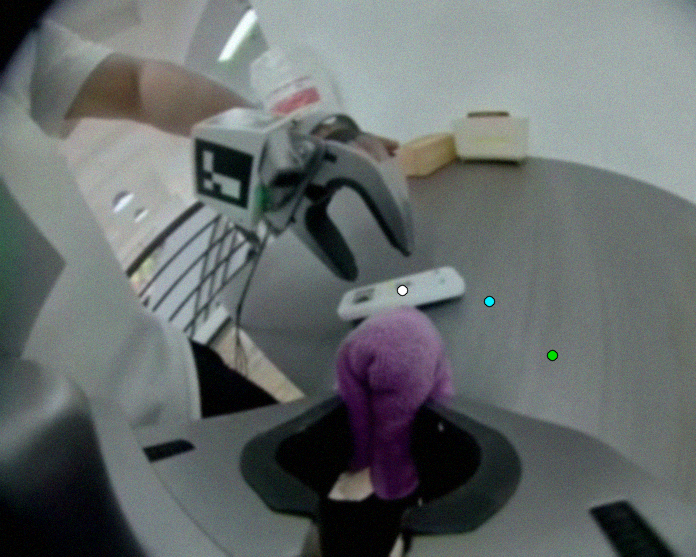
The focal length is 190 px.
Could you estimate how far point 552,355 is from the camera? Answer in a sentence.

The distance from the camera to point 552,355 comes out to 102 millimeters.

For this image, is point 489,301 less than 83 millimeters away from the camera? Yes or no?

No.

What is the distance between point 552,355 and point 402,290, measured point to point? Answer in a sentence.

The actual distance between point 552,355 and point 402,290 is close to 160 millimeters.

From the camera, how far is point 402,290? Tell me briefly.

By my estimate, point 402,290 is 198 millimeters from the camera.

